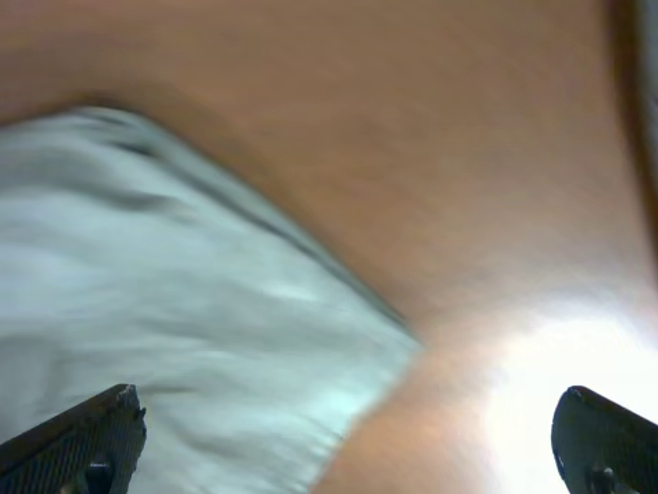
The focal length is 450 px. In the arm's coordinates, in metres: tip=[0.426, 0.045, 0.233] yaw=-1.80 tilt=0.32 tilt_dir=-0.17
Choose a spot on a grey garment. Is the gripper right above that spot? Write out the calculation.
Grey garment: at (114, 269)
Going straight down, the gripper lands at: (354, 256)
Error right in the image ≈ -0.187 m
Error up in the image ≈ -0.013 m
Image right, in the arm's axes = (cos(yaw), sin(yaw)) = (cos(-1.80), sin(-1.80)) = (-0.227, -0.974)
Image up, in the arm's axes = (-sin(yaw), cos(yaw)) = (0.974, -0.227)
Move = error right × image right + error up × image up = -0.187 × (-0.227, -0.974) + (-0.013) × (0.974, -0.227) = (0.030, 0.185) m
New position = tip + move = (0.426, 0.045) + (0.030, 0.185) = (0.456, 0.230) m
Length of the move = √(0.030² + 0.185²) = 0.187 m
Lined up (within 0.02 m)? 0.187 ≥ 0.02, so no
